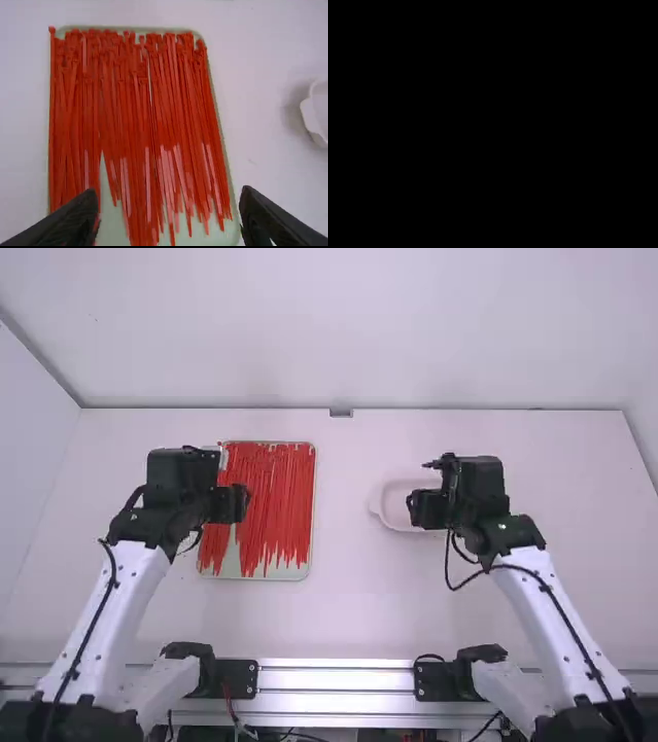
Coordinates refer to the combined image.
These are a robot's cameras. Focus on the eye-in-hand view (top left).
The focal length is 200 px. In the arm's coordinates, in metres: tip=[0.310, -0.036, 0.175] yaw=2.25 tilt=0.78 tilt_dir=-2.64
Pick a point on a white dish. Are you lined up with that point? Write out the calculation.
White dish: at (315, 118)
Spot straight below the gripper: (145, 191)
Error right in the picture: about 0.281 m
Error up in the picture: about 0.115 m
Picture right, in the arm's axes = (cos(yaw), sin(yaw)) = (cos(2.25), sin(2.25)) = (-0.628, 0.778)
Picture up, in the arm's axes = (-sin(yaw), cos(yaw)) = (-0.778, -0.628)
Move = error right * picture right + error up * picture up = 0.281 * (-0.628, 0.778) + 0.115 * (-0.778, -0.628) = (-0.266, 0.146) m
New position = tip + move = (0.310, -0.036) + (-0.266, 0.146) = (0.044, 0.110) m
Distance to move = sqrt((-0.266)^2 + 0.146^2) = 0.303 m
Lined up (within 0.02 m)? 0.303 >= 0.02, so no
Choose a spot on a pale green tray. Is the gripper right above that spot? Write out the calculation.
Pale green tray: at (225, 233)
Spot straight below the gripper: (145, 191)
Error right in the picture: about 0.122 m
Error up in the picture: about -0.062 m
Picture right, in the arm's axes = (cos(yaw), sin(yaw)) = (cos(2.25), sin(2.25)) = (-0.628, 0.778)
Picture up, in the arm's axes = (-sin(yaw), cos(yaw)) = (-0.778, -0.628)
Move = error right * picture right + error up * picture up = 0.122 * (-0.628, 0.778) + (-0.062) * (-0.778, -0.628) = (-0.028, 0.134) m
New position = tip + move = (0.310, -0.036) + (-0.028, 0.134) = (0.282, 0.098) m
Distance to move = sqrt((-0.028)^2 + 0.134^2) = 0.137 m
Lined up (within 0.02 m)? 0.137 >= 0.02, so no
